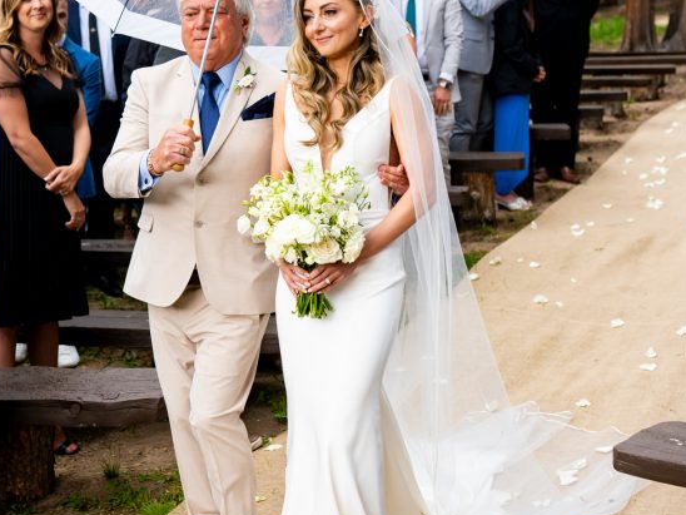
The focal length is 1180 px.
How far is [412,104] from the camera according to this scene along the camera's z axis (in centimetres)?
430

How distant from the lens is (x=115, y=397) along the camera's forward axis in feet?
16.8

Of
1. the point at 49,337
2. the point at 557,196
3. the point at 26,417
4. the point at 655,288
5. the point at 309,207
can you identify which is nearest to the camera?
the point at 309,207

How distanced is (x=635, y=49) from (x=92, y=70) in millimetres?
17644

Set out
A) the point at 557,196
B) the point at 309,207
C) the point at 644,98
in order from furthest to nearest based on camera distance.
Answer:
the point at 644,98 → the point at 557,196 → the point at 309,207

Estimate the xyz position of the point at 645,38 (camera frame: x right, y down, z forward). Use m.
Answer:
(5.70, -4.15, 22.75)

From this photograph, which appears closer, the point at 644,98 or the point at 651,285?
the point at 651,285

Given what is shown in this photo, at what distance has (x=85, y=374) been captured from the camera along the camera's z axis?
17.7 feet

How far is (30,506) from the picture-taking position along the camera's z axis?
5.54 m

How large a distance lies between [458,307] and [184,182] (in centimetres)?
122

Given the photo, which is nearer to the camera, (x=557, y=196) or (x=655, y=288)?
(x=655, y=288)

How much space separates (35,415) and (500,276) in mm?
4458

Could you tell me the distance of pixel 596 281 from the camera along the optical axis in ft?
28.4

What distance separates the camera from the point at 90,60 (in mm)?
6817

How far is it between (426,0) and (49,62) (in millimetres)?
4077

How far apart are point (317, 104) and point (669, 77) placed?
1572cm

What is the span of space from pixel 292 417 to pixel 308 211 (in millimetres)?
763

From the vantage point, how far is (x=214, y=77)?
177 inches

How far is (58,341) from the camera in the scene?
20.9ft

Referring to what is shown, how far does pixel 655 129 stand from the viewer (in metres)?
14.2

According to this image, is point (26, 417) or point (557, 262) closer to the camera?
point (26, 417)

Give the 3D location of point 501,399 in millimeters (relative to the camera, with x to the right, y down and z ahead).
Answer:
(668, 599, 5106)

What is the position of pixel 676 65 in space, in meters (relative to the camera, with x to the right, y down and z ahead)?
(5.13, -2.96, 18.62)
